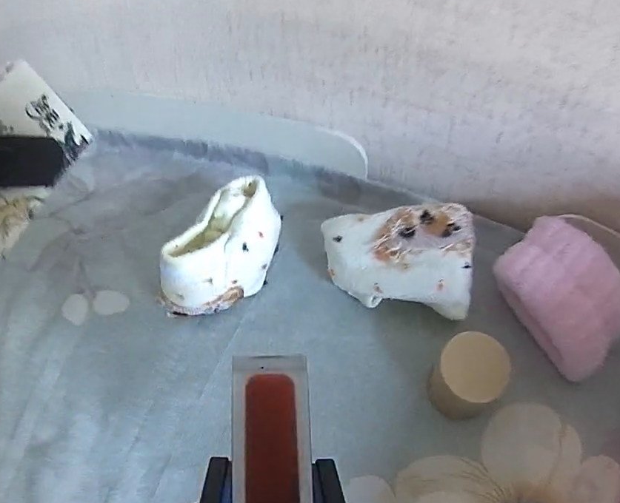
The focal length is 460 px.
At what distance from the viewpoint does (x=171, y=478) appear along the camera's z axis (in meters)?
0.215

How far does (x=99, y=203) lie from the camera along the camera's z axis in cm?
33.3

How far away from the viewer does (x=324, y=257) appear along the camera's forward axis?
0.287 m

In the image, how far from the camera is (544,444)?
0.700ft

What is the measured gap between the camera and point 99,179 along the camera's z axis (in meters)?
0.348

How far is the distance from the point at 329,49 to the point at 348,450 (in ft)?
0.784

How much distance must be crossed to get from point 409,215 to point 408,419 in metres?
0.114

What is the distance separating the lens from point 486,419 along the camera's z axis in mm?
225

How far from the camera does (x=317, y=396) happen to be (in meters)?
0.238

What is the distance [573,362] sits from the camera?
224 millimetres

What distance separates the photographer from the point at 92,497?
8.17 inches

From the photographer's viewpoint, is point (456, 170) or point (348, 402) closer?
point (348, 402)

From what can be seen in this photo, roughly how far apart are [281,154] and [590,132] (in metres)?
0.214

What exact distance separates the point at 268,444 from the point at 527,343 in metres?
0.200

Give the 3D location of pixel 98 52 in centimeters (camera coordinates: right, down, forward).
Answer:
(-16.3, -17.2, 31.9)

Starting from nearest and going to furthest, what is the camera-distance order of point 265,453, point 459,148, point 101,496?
point 265,453 < point 101,496 < point 459,148

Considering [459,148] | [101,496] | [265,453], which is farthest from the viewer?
[459,148]

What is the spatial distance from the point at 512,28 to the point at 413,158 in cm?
12.6

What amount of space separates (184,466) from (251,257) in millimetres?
121

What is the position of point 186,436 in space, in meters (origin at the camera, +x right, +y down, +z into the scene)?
(-0.068, 0.100, 0.228)

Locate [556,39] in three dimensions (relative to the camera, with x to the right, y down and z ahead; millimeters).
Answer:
(125, -116, 191)

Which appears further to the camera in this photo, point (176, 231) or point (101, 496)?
point (176, 231)

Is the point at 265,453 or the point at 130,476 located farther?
the point at 130,476
